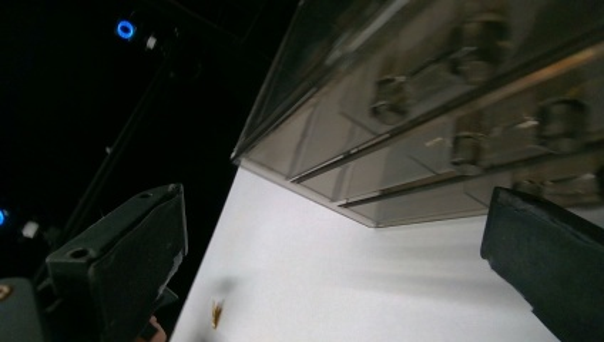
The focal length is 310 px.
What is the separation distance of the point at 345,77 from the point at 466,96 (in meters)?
0.03

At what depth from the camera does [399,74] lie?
0.271 feet

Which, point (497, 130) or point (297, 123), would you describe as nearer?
point (497, 130)

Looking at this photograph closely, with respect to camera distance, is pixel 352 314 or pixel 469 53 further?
pixel 352 314

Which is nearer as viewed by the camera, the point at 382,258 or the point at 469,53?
the point at 469,53

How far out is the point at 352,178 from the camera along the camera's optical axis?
0.15 meters

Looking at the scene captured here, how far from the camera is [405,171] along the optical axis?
130 mm

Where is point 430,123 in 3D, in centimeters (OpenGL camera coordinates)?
(4.1, 1.5, -9.8)

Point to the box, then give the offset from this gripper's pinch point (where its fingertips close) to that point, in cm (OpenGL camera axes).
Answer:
(442,107), offset (3.2, 2.5, 2.2)

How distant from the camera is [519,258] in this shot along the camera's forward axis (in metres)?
0.07

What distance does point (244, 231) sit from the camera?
464 mm

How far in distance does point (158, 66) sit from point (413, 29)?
1.27 meters

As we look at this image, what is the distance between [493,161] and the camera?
0.10m

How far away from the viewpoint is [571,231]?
6.2 centimetres

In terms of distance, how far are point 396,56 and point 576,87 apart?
42 millimetres

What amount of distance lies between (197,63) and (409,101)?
128.7 cm

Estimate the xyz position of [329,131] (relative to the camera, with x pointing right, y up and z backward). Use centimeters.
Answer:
(1.1, 1.5, -12.0)

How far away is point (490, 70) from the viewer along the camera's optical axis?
0.06m
